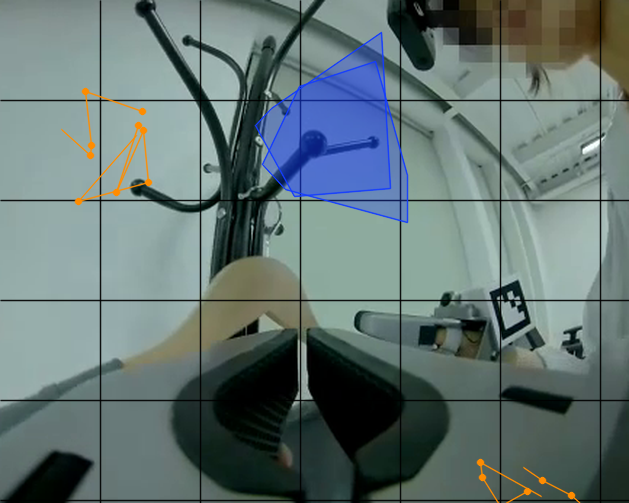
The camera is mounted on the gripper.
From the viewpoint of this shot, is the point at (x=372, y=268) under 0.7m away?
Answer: No
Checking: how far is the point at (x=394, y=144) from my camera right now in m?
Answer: 1.33
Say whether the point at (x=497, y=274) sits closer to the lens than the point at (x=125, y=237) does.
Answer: No
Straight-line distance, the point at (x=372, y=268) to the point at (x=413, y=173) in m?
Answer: 0.82
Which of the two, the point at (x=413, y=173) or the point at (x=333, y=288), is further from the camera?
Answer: point at (x=413, y=173)
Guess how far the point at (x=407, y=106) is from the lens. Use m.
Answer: 1.41
